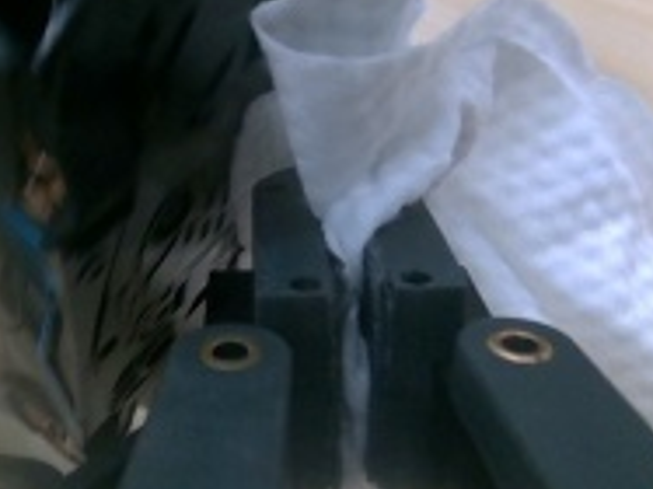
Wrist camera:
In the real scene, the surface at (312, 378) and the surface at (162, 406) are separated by 21 mm, point to point.
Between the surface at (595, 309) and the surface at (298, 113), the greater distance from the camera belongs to the surface at (595, 309).
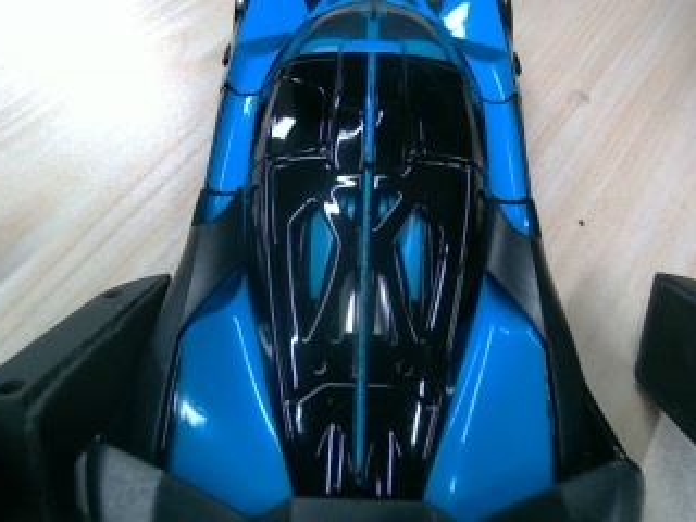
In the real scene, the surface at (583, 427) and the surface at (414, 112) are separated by 55 mm, point to point.
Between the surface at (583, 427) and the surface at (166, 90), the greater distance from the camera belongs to the surface at (166, 90).
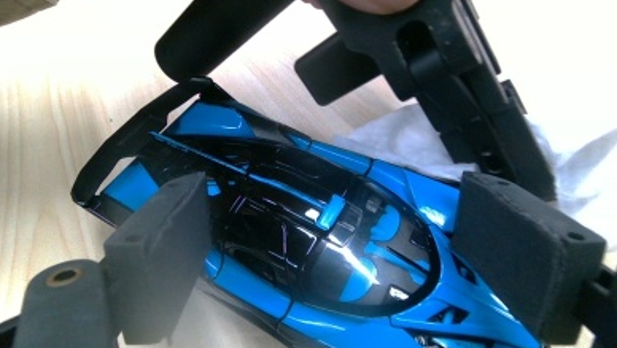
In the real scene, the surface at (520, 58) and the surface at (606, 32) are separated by 53 mm, point to point.
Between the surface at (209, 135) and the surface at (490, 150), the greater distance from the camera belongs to the surface at (209, 135).
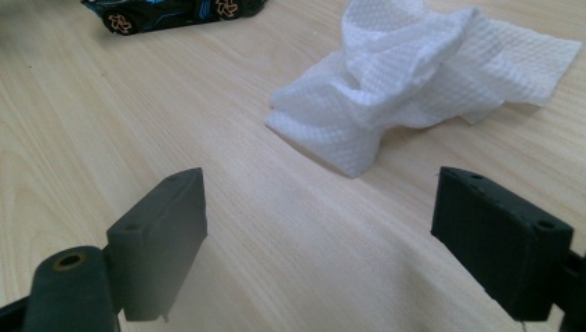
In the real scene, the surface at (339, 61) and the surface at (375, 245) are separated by 121 mm, point to point.
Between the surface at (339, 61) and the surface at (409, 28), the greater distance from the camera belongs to the surface at (339, 61).
